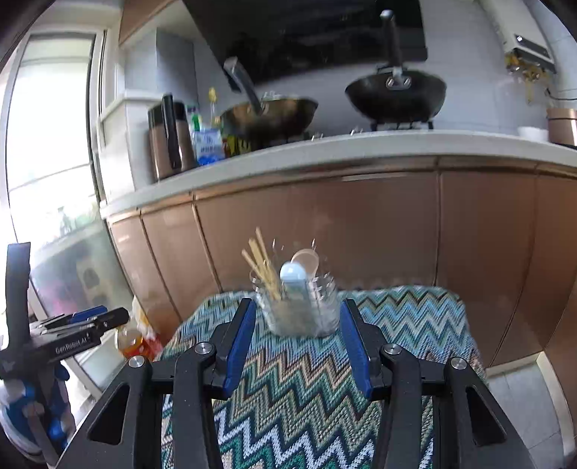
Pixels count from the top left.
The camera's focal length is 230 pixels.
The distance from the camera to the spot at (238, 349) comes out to 8 centimeters.
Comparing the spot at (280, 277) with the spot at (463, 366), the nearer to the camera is the spot at (463, 366).
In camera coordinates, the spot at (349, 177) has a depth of 42 centimeters.
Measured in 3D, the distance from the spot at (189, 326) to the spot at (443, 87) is 90 centimeters.
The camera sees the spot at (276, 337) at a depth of 41 centimeters.
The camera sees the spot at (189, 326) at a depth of 46 centimeters.
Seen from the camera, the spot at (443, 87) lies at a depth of 43 centimeters.
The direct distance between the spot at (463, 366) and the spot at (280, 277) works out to 31 centimeters.
